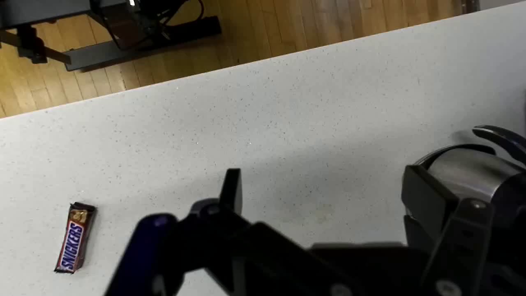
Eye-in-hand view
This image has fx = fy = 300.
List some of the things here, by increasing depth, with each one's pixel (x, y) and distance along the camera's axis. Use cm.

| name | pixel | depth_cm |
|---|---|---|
| snickers candy bar | [80, 216] | 46.3 |
| stainless steel kettle | [475, 171] | 50.4 |

